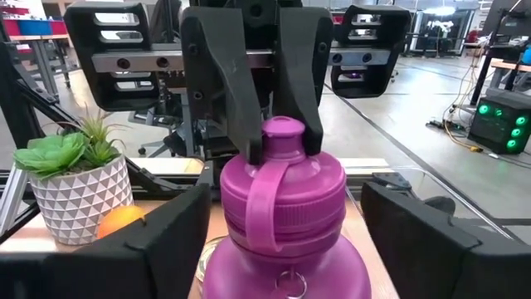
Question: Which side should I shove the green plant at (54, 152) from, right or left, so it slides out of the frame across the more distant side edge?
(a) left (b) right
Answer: a

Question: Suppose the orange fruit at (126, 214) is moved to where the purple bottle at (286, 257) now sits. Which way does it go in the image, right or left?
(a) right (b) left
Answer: a

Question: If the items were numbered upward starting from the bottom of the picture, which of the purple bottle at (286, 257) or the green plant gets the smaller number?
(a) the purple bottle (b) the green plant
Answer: a

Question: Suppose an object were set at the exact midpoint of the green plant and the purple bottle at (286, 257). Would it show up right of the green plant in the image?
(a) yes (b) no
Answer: a

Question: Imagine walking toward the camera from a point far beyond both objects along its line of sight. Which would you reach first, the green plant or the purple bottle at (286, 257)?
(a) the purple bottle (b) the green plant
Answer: b

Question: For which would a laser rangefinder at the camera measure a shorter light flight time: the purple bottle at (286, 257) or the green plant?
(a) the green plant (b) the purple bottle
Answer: b

